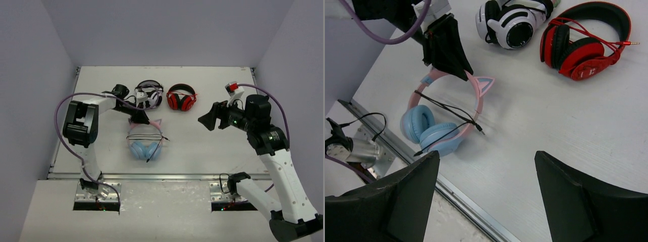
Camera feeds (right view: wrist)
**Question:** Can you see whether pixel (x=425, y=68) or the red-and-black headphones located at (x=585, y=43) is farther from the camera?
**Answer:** Pixel (x=425, y=68), by depth.

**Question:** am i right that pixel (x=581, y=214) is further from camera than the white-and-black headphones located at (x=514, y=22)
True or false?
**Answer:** False

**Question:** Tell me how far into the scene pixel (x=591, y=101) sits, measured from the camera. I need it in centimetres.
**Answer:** Around 40.7 centimetres.

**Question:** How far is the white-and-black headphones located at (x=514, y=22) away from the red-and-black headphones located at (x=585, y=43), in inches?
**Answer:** Best guess: 6.1 inches.

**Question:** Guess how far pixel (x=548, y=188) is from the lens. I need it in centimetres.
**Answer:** The camera is 11.8 centimetres from pixel (x=548, y=188).

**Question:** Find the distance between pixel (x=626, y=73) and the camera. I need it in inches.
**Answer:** About 15.6 inches.

